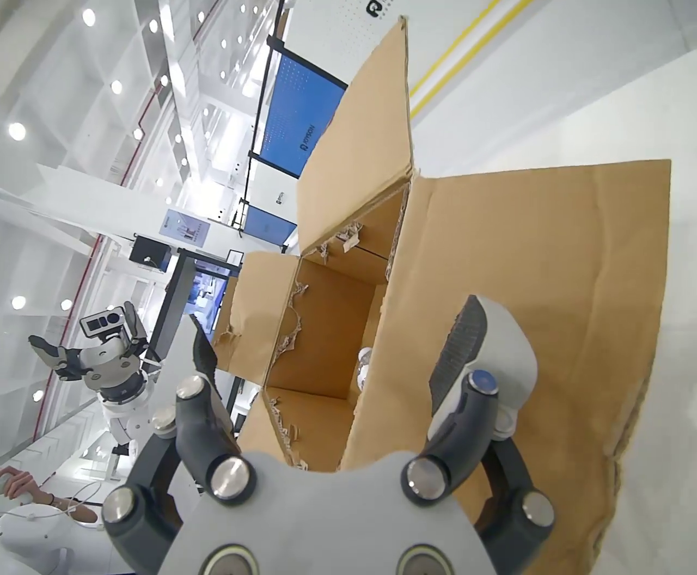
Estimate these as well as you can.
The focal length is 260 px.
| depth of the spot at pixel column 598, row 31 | 79 centimeters |
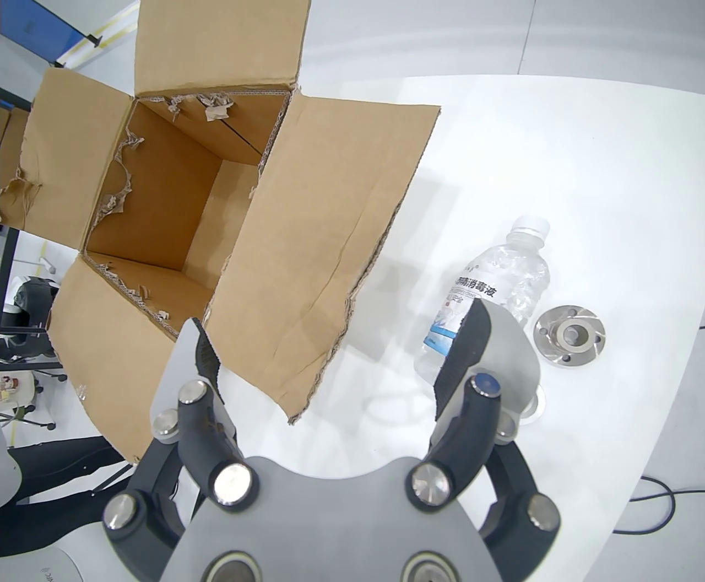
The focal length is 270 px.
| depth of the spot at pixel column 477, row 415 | 7 centimeters |
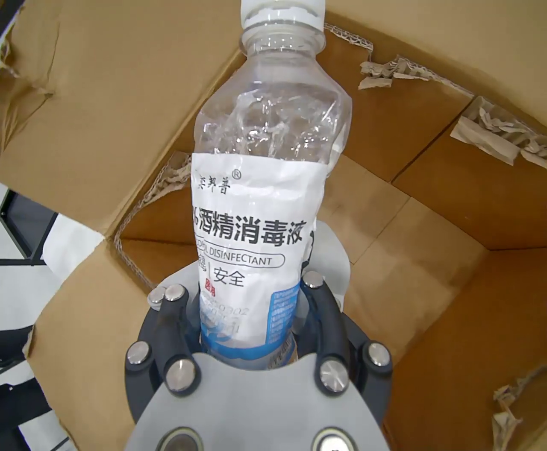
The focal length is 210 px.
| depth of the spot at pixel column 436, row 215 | 25 centimeters |
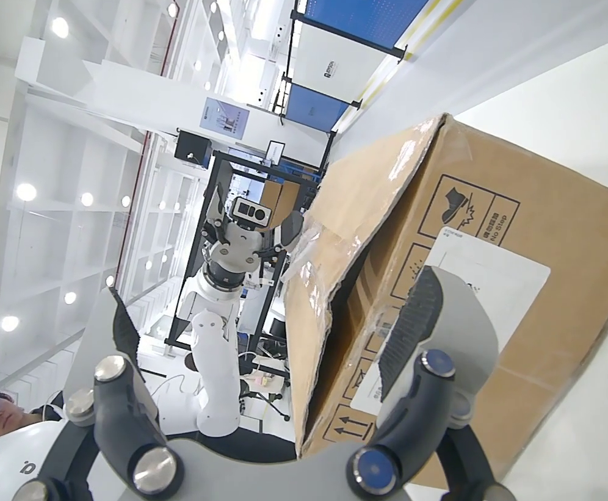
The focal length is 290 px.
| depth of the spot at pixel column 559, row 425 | 20 centimeters |
